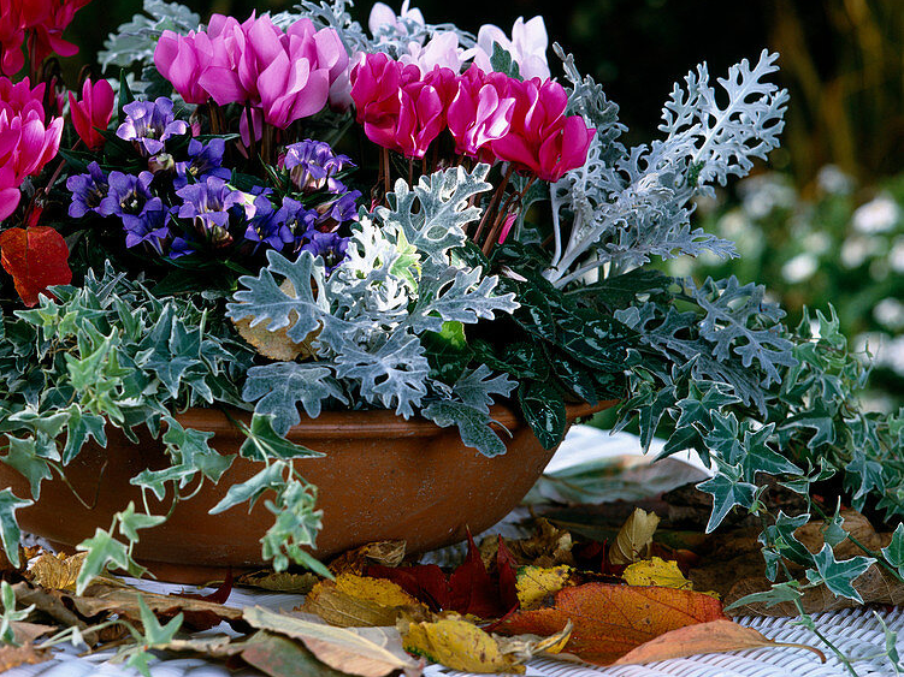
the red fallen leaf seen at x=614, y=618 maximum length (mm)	110
